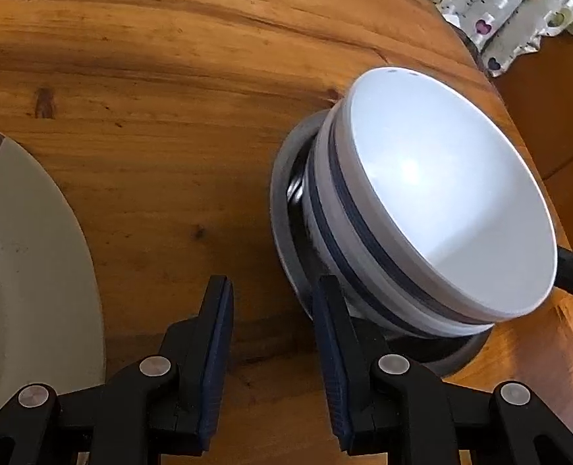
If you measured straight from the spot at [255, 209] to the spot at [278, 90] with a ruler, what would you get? approx. 0.085 meters
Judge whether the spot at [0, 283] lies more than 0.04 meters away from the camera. yes
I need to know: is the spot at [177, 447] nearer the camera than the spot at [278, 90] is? yes
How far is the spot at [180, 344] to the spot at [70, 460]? approx. 0.038 meters
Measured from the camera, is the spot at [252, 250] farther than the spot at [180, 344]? yes
